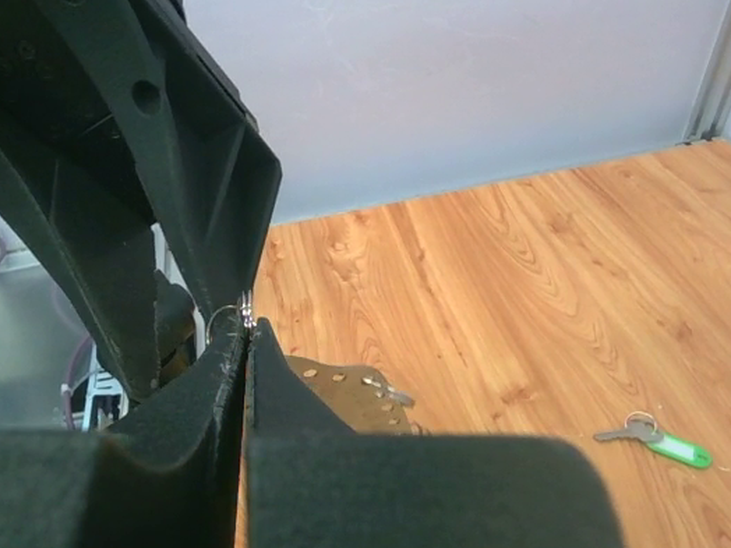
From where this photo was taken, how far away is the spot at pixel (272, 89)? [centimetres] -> around 73.8 cm
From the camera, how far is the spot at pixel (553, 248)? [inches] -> around 28.8 in
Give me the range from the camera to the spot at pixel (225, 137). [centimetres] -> around 19.1 cm
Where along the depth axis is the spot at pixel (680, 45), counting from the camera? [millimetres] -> around 836 mm
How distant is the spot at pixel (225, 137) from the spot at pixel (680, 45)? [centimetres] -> around 82.5 cm
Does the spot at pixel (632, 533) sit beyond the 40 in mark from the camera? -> no
